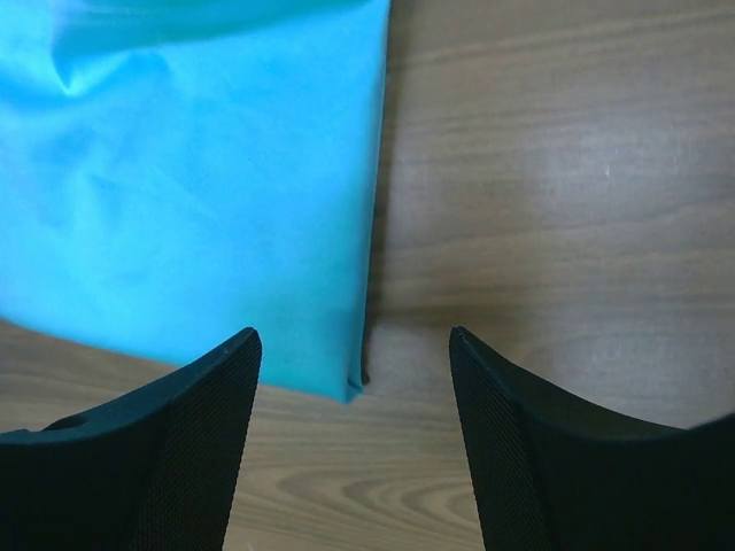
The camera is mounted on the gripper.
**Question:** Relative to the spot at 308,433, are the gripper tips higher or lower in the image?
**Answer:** The gripper tips are higher in the image.

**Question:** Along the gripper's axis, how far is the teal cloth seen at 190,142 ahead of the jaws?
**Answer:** 3.5 in or so.

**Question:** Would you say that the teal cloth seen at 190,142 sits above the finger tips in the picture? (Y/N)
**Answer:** Y.

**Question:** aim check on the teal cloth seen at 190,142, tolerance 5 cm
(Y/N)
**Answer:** N.

